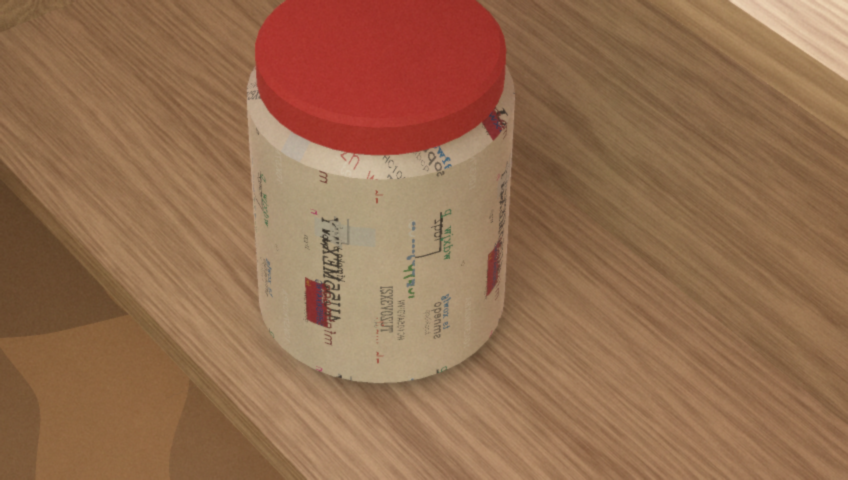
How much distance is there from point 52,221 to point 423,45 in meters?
0.19

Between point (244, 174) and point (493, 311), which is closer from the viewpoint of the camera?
point (493, 311)

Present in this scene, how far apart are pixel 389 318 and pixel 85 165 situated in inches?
6.74

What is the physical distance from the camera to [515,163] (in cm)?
78.7

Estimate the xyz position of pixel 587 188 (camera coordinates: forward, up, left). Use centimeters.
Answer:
(75.8, 1.9, -6.1)

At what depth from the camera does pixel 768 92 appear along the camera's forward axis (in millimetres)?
649

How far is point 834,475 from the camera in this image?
2.208 ft

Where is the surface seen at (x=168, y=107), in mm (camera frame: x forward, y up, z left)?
(810, 53, 101)

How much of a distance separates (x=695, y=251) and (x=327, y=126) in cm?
16.1

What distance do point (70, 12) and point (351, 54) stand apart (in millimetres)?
248

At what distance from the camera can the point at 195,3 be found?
0.86 metres

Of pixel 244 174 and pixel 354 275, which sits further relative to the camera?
pixel 244 174

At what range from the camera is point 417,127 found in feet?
2.04

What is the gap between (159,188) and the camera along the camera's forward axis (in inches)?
30.47

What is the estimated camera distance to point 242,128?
801 millimetres

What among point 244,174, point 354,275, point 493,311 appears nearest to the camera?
point 354,275

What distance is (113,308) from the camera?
744 millimetres

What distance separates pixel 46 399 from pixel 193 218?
0.09 m

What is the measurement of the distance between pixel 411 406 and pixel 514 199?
113mm

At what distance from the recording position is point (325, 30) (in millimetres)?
653

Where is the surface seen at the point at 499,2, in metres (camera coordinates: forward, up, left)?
(0.753, 0.088, -0.028)

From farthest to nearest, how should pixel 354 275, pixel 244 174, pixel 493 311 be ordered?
pixel 244 174, pixel 493 311, pixel 354 275
